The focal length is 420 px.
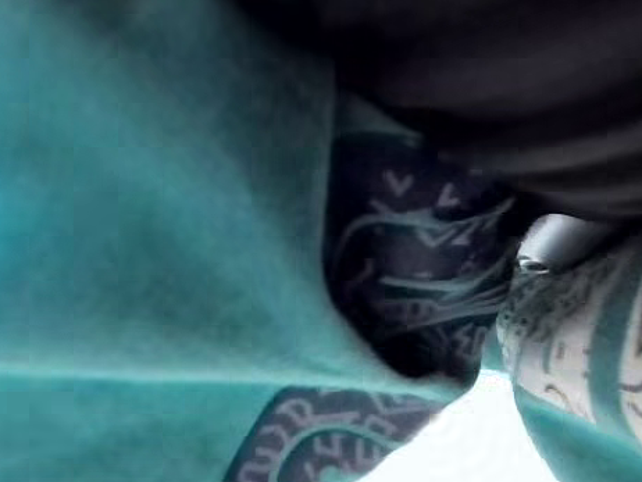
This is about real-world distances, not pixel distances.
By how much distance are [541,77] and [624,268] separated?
0.033 m

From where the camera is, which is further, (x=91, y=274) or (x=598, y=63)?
(x=91, y=274)

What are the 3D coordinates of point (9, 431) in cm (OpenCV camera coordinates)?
(-6.9, 4.2, 10.1)

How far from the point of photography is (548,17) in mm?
60

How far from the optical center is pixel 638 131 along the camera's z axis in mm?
62

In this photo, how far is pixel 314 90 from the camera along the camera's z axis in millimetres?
74

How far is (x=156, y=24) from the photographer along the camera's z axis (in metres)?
0.083

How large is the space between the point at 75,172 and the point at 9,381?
0.157 feet

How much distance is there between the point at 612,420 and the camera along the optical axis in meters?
0.071

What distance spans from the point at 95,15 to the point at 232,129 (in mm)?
38

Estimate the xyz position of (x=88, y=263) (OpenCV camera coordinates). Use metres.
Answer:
(-0.051, 0.005, 0.097)

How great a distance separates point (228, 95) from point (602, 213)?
0.066 meters

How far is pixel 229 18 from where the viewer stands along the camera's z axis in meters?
0.075

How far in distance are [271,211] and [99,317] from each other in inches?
1.79

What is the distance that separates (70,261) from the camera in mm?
97

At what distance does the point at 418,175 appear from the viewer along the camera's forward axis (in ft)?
0.223

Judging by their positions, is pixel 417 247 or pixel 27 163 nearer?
pixel 417 247

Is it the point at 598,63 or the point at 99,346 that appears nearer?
the point at 598,63

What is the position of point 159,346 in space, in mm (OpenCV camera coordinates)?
(-33, 22, 90)

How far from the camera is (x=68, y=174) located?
94mm
